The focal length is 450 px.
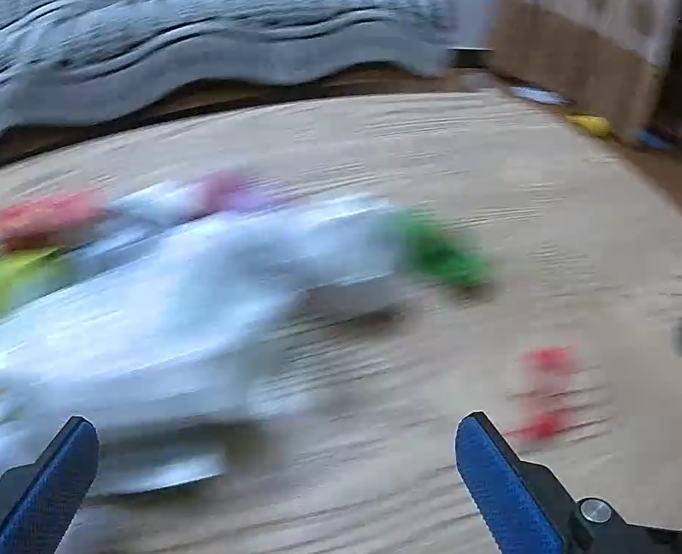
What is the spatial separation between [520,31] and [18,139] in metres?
2.115

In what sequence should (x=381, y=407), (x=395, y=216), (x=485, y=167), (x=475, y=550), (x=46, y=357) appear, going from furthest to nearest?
(x=485, y=167) → (x=395, y=216) → (x=381, y=407) → (x=475, y=550) → (x=46, y=357)

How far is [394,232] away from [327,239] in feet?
0.209

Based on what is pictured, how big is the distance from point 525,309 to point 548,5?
2.066 m

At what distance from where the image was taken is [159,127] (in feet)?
1.457

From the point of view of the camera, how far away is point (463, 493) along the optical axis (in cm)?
20.0

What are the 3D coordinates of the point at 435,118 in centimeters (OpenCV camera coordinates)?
(11.5, -18.6, 50.3)

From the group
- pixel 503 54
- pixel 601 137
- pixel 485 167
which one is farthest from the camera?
pixel 503 54

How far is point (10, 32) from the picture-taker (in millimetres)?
842

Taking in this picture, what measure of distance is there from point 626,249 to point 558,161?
0.149m

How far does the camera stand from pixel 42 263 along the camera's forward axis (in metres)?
0.222

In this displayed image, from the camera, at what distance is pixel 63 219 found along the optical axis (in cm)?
27.2

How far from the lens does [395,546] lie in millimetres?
179

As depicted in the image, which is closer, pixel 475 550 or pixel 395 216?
pixel 475 550

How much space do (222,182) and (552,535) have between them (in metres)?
0.254

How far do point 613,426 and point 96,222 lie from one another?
368 millimetres

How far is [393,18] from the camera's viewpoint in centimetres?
95.3

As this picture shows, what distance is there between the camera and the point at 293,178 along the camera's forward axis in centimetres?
38.2

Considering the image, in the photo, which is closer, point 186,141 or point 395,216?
point 395,216

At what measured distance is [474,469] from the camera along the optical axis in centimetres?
10.0

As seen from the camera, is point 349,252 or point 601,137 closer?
point 349,252

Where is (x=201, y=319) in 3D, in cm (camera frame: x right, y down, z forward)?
(-5.9, 1.8, 18.3)

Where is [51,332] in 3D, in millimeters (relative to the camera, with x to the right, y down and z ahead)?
(-123, 24, 164)
